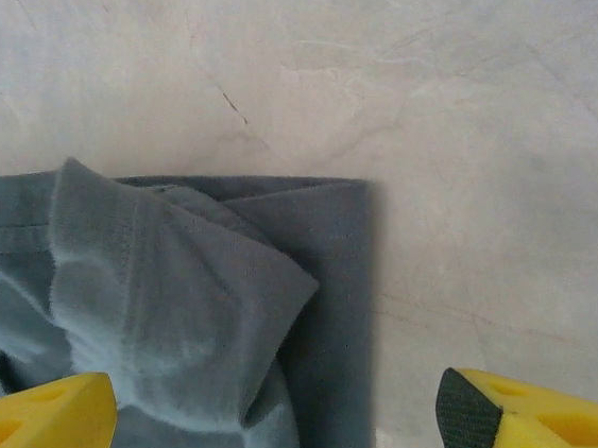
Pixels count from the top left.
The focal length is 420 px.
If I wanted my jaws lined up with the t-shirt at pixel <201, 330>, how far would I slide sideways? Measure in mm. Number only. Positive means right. -22
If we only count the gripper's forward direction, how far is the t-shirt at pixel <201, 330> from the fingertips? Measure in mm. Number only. 33
